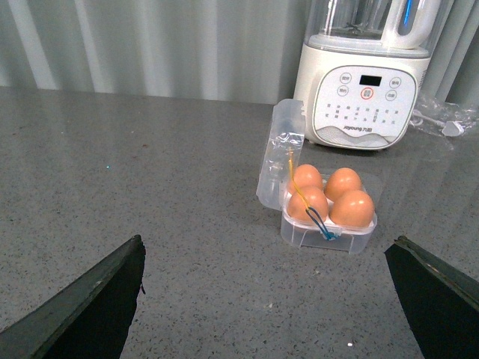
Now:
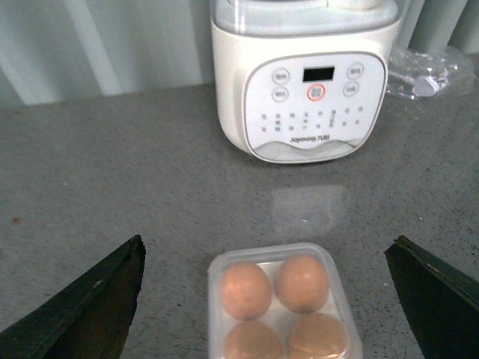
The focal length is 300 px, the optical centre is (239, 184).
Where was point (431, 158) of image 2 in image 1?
[450, 167]
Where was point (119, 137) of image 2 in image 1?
[214, 120]
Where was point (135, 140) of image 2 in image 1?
[226, 123]
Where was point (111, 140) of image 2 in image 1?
[208, 120]
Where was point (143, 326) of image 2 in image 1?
[230, 202]
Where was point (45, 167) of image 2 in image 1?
[163, 125]
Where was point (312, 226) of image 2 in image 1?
hidden
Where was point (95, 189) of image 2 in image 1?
[198, 140]
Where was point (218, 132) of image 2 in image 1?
hidden
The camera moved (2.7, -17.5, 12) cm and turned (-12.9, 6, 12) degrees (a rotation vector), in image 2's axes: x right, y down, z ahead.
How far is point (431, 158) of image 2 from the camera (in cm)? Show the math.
Match in image 1: (450, 167)
Lens distortion: small
Without the rotation = (450, 167) rotated by (12.9, -6, -12) degrees = (401, 60)
Disparity in y = 60 - 158 = -98 px
Pixels from centre = 60 - 184 = -124 px
Depth = (focal length * move down - pixels from centre * move ahead) / disparity = (300 * (-17.5) - (-124) * 12) / (-98) = (-5250 - (-1488)) / (-98) = -3762 / (-98) = 38.4 cm
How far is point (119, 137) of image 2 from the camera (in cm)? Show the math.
Match in image 1: (214, 120)
Lens distortion: small
Without the rotation = (214, 120) rotated by (12.9, -6, -12) degrees = (157, 54)
Disparity in y = 54 - 137 = -83 px
Pixels from centre = 54 - 184 = -130 px
Depth = (focal length * move down - pixels from centre * move ahead) / disparity = (300 * (-17.5) - (-130) * 12) / (-83) = (-5250 - (-1560)) / (-83) = -3690 / (-83) = 44.5 cm
